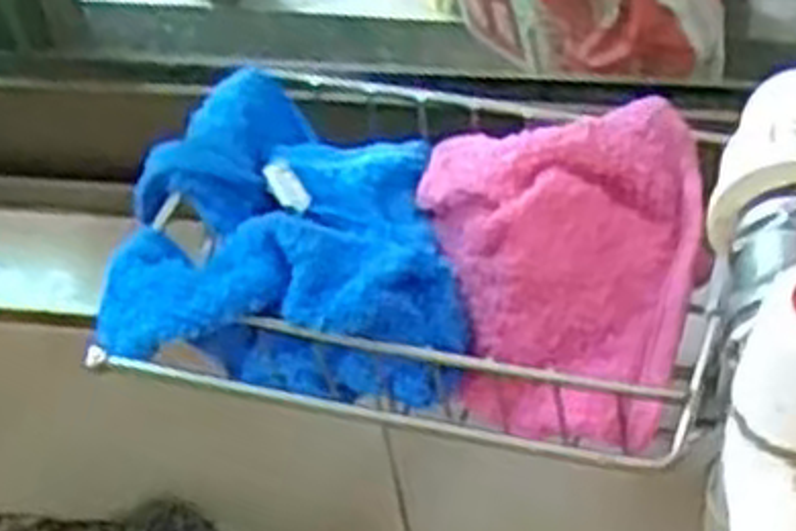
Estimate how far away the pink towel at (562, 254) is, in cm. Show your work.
Endpoints: (639, 99), (637, 453)
True size ≈ 10.6 cm
Size in the image = √((639 - 637)² + (453 - 99)²) = 354 px
Focal length ≈ 1440 px
Distance from the camera = focal length · true size / size in the image = 1440 · 10.6 / 354 = 43.1 cm
